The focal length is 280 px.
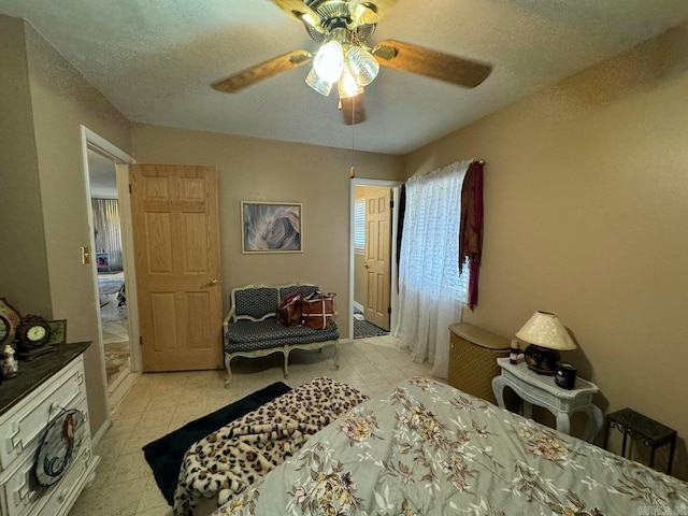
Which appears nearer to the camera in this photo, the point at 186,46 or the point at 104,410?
the point at 186,46

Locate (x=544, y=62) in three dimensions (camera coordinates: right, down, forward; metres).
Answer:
(1.22, -1.19, 1.68)

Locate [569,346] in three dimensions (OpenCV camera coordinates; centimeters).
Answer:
(136, 54, 167)

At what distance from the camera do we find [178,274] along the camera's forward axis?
280 centimetres

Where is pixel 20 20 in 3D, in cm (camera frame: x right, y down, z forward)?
(-161, -118, 137)

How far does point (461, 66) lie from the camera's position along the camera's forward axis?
1330mm

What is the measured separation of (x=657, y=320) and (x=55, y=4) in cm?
335

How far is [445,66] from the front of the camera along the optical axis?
1.34 meters

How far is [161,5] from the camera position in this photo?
129 centimetres

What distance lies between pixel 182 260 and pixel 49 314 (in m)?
1.32

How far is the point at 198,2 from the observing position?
126cm

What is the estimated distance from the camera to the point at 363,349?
3.51 metres

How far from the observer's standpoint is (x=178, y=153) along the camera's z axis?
112 inches

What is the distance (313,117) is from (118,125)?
5.57 feet

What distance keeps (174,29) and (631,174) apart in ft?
8.46

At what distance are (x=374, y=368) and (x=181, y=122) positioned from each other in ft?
10.5

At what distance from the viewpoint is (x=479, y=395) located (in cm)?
216

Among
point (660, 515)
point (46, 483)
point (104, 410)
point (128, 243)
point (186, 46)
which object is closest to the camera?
point (660, 515)

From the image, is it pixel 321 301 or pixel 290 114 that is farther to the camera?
pixel 321 301

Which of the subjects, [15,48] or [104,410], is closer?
[15,48]

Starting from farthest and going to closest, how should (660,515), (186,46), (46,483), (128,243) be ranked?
(128,243) → (186,46) → (46,483) → (660,515)

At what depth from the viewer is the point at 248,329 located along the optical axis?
280 centimetres

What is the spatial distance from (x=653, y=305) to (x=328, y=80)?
6.63 feet
